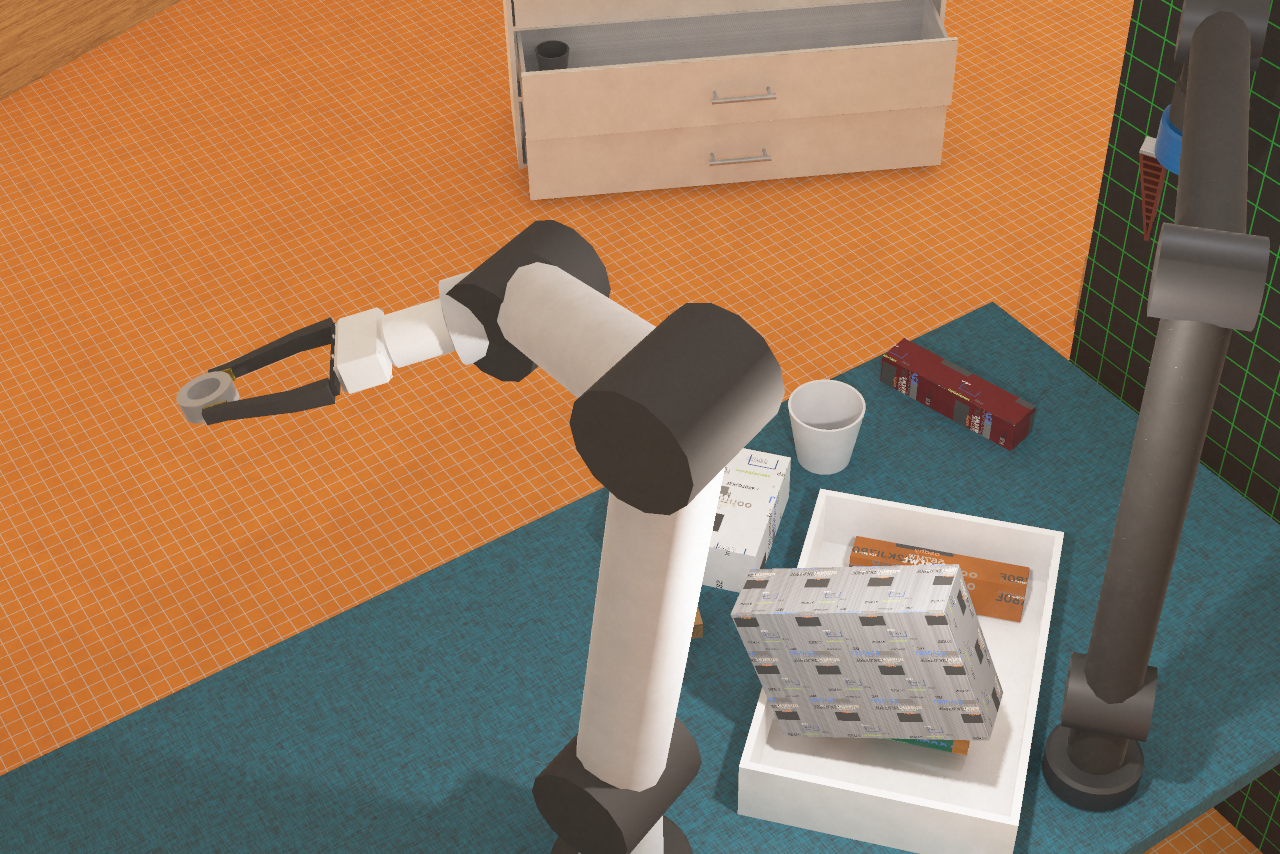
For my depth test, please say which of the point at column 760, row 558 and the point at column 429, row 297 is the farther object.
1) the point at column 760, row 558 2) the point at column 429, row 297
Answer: 2
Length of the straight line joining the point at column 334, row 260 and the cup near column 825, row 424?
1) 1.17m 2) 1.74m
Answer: 2
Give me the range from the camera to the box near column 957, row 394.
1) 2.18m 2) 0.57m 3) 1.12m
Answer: 1
